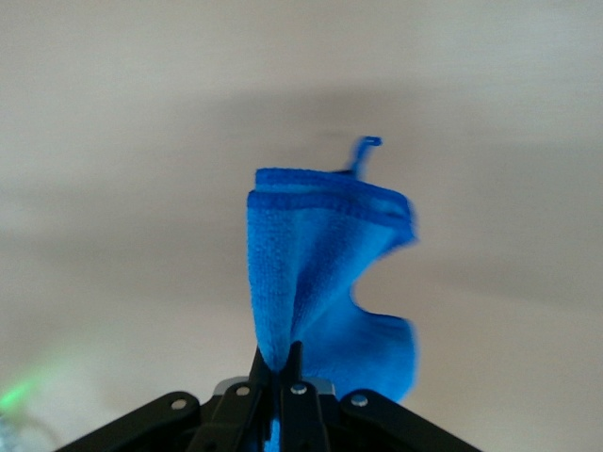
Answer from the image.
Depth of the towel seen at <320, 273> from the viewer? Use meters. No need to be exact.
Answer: approximately 0.16 m
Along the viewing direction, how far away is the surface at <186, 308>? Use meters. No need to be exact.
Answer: approximately 0.52 m
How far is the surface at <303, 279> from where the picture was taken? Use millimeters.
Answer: approximately 161 mm
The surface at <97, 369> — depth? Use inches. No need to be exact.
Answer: approximately 25 in
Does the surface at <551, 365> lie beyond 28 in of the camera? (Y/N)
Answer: N
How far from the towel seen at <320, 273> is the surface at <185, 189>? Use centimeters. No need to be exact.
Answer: approximately 33 cm
